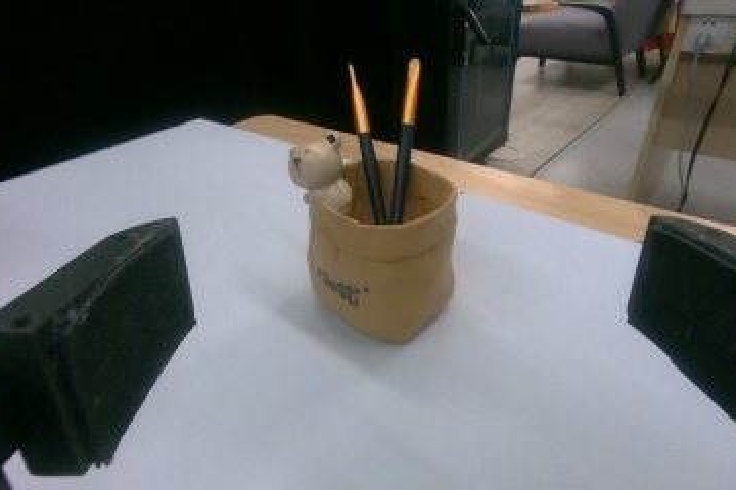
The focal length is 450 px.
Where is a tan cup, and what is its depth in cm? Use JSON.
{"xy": [379, 264], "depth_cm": 21.2}
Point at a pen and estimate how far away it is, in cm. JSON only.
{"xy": [360, 119], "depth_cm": 25.4}
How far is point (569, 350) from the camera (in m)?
0.23
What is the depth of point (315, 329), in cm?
25.7
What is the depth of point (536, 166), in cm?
204.7
